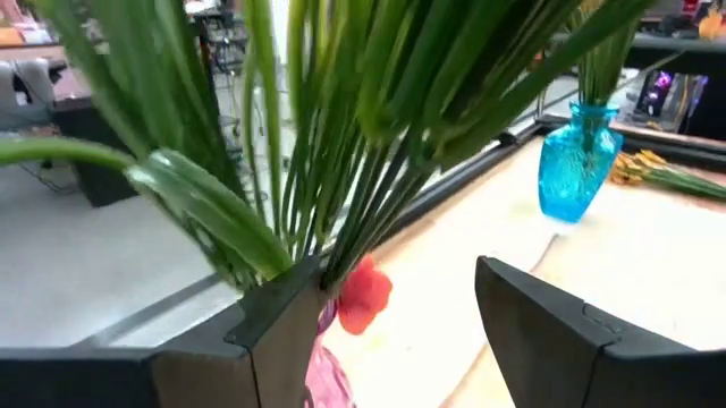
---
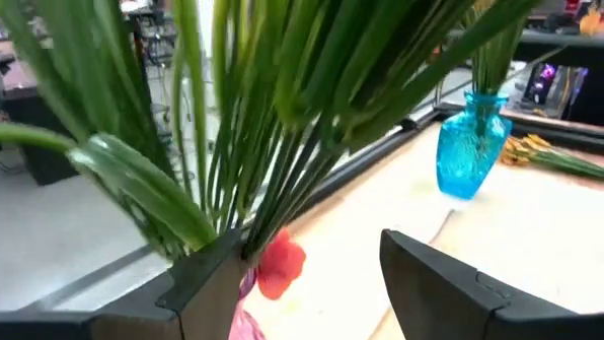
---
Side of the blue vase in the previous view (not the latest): right.
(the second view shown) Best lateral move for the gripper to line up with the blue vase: right.
